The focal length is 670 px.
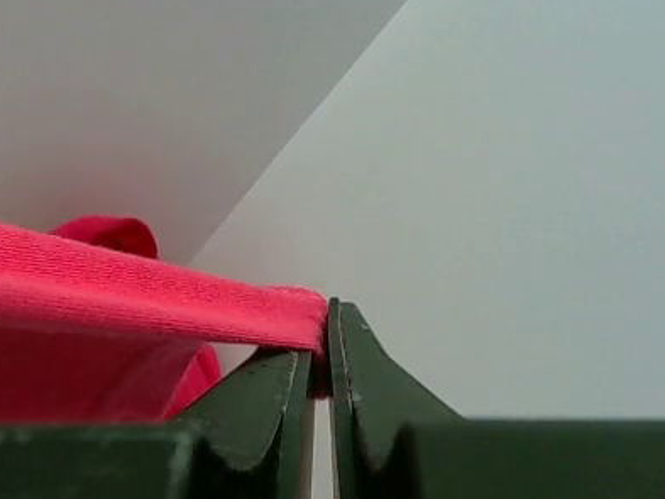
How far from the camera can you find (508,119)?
0.530m

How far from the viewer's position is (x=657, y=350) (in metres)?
0.413

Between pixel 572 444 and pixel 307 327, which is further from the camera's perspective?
pixel 307 327

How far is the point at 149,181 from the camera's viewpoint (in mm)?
715

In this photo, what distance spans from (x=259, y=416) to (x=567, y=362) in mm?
401

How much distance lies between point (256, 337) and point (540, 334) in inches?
15.09

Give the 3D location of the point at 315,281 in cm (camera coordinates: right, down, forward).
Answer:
(-1.6, 3.0, 64.5)

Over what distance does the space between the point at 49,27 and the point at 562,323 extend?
1.578 ft

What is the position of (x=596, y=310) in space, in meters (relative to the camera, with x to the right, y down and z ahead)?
(0.175, 0.040, 0.447)

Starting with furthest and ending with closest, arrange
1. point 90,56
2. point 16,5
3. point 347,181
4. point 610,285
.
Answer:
point 347,181, point 90,56, point 16,5, point 610,285

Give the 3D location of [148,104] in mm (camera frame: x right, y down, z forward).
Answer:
(-181, -143, 645)

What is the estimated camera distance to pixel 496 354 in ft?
1.559

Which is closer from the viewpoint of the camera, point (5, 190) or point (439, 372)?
point (439, 372)

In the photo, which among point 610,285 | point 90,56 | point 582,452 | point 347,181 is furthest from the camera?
point 347,181

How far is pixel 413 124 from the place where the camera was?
0.606 meters

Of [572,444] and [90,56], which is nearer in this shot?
[572,444]

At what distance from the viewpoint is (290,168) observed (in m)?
0.735

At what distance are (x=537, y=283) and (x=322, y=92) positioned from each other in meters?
0.326

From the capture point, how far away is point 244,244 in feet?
2.487

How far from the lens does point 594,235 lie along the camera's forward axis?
462 millimetres

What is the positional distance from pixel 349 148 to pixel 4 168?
1.133 ft

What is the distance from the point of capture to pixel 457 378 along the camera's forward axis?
49.1cm

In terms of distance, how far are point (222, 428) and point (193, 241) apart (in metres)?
0.735
